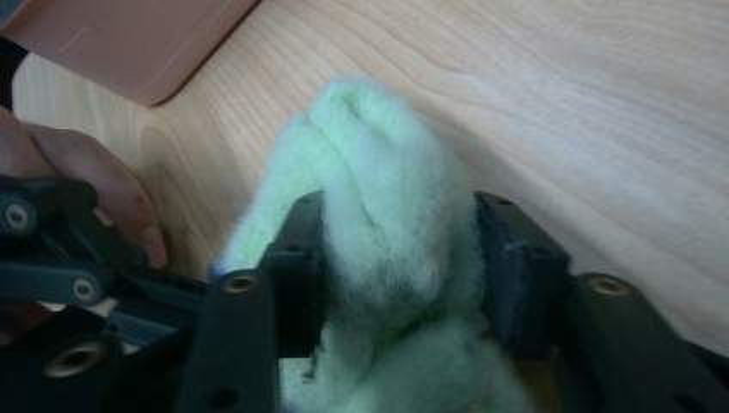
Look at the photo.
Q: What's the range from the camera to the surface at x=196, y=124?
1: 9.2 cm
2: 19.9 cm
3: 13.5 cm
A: 2: 19.9 cm
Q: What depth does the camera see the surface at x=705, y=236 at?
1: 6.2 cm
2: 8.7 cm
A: 2: 8.7 cm
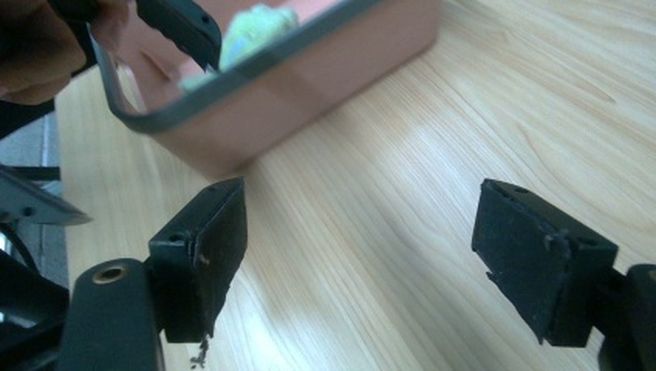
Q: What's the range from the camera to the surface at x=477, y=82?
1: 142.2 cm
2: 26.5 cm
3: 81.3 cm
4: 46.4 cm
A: 2: 26.5 cm
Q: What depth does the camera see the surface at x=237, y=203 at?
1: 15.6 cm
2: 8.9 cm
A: 2: 8.9 cm
